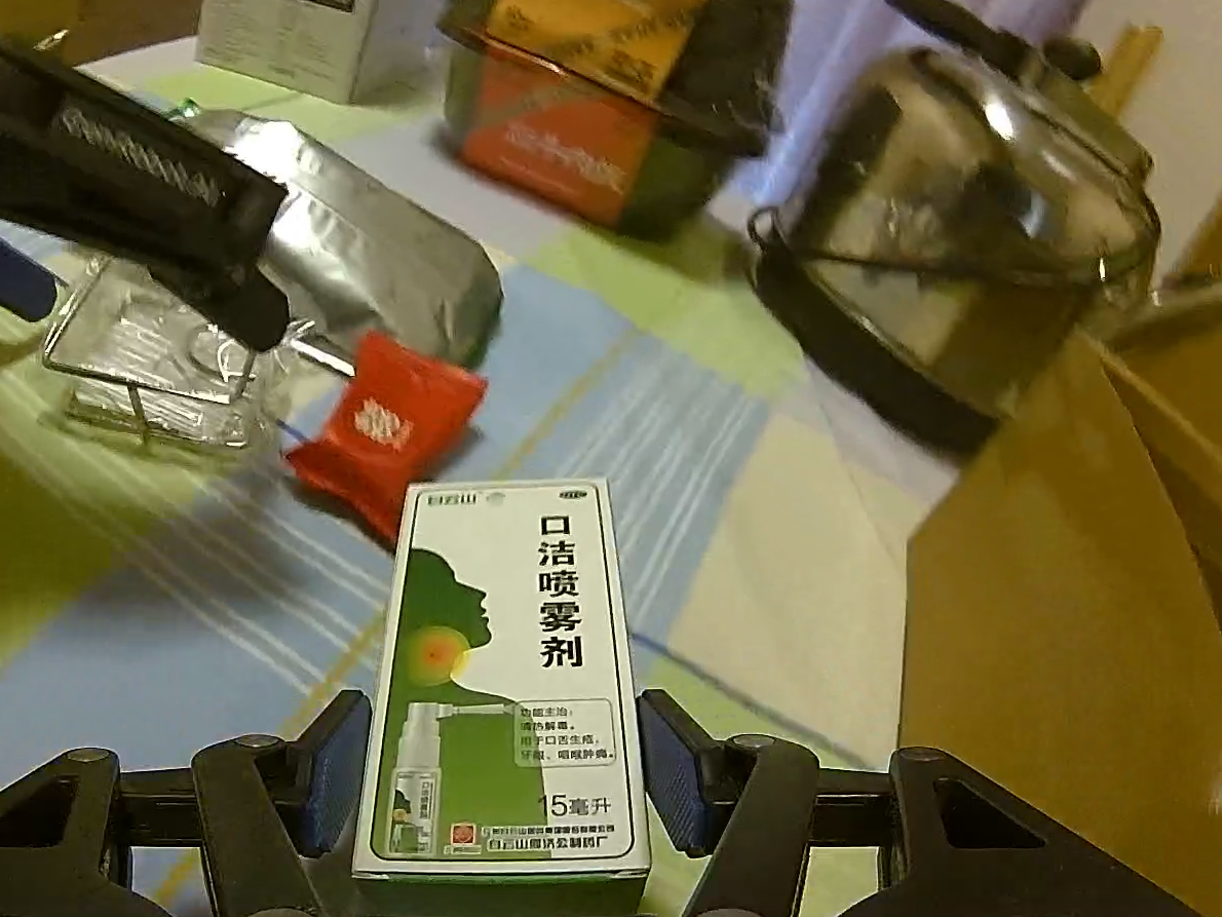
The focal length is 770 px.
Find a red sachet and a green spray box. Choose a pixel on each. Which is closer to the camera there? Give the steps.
Red sachet: at (405, 408), depth ≈ 24.5 cm
Green spray box: at (502, 782), depth ≈ 11.5 cm
Depths: 11.5 < 24.5
Answer: green spray box
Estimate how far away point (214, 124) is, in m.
0.28
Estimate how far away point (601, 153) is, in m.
0.38
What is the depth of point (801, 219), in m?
0.39
